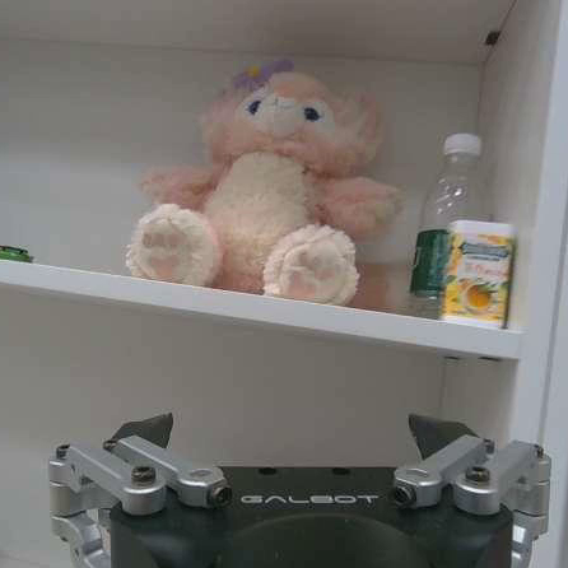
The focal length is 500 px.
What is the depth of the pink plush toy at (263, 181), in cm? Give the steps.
Actual span ≈ 22.1 cm
Opposite edges: (171, 168), (398, 200)
Span in pixels = √((398 - 171)² + (200 - 168)²) = 229 px
Distance = focal length · actual span / span in pixels = 500 · 22.1 / 229 = 48.3 cm
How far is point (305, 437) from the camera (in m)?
0.574
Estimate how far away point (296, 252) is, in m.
0.372
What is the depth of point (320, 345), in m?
0.581
